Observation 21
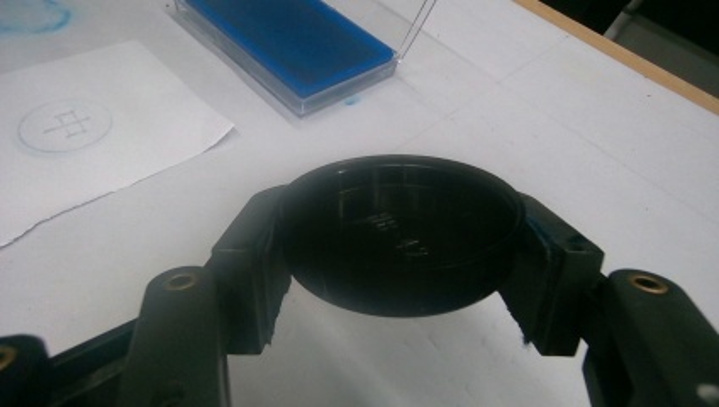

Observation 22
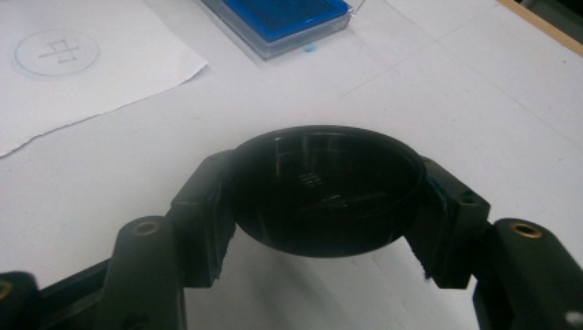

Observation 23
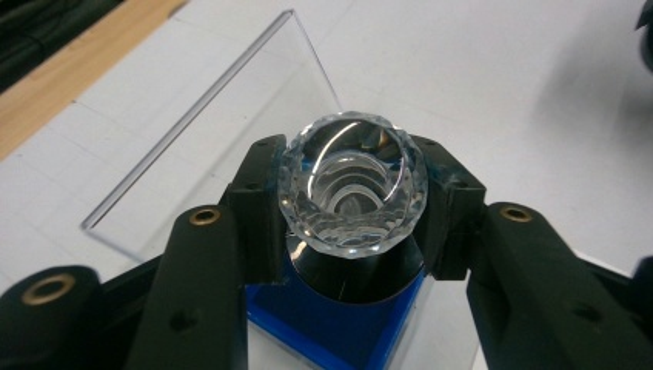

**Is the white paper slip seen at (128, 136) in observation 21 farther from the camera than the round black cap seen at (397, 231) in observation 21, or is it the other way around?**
the white paper slip

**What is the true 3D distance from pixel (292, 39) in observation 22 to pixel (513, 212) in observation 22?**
~6.9 inches

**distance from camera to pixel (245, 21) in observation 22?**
~7.6 inches

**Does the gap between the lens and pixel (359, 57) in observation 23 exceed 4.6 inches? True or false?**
true

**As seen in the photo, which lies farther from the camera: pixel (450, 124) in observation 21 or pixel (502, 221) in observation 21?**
pixel (450, 124) in observation 21

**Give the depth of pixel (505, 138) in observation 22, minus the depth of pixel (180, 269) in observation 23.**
5.9 inches

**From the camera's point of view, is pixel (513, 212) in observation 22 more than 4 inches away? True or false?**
true

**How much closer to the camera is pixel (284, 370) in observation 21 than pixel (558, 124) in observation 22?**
4.0 inches

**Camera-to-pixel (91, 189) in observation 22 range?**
~5.1 inches

